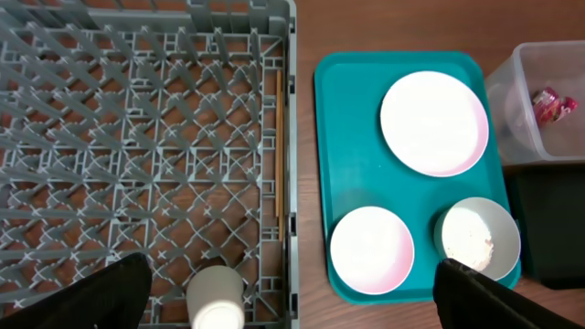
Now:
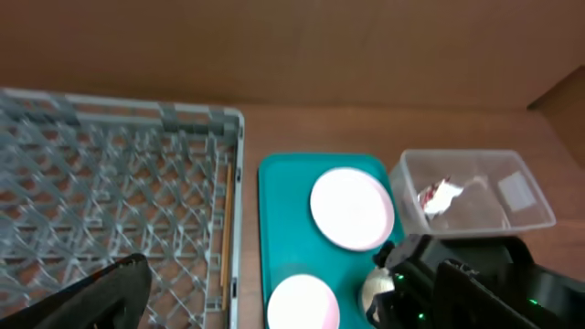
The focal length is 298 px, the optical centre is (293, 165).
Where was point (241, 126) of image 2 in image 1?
[293, 18]
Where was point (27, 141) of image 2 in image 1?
[43, 49]
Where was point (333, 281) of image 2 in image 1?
[406, 212]
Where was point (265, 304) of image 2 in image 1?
[327, 238]
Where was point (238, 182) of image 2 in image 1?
[291, 93]
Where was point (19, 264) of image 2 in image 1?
[68, 189]
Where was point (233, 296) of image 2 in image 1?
[291, 232]
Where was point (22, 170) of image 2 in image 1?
[46, 85]
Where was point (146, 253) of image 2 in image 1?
[191, 179]
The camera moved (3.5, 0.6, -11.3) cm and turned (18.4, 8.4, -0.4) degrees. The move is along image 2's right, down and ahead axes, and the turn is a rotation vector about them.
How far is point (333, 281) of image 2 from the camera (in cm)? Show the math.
In image 1: (406, 212)
Lens distortion: small
With the camera's turn undone = (406, 212) rotated by (-18.4, -8.4, 0.4) degrees = (367, 315)
Shift in x = 367 - 333 = 34 px
Pixels from centre = 367 - 293 = 74 px
Depth = (focal length × move right - pixels from centre × move ahead) / shift = (298 × 3.5 - 74 × (-11.3)) / 34 = (1043 - (-836.2)) / 34 = 1879.2 / 34 = 55.3 cm
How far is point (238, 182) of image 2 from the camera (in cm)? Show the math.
In image 1: (291, 93)
Lens distortion: small
With the camera's turn undone = (291, 93) rotated by (-18.4, -8.4, 0.4) degrees = (247, 190)
Shift in x = 247 - 238 = 9 px, too small to triangulate
Estimated depth ≈ 52.1 cm
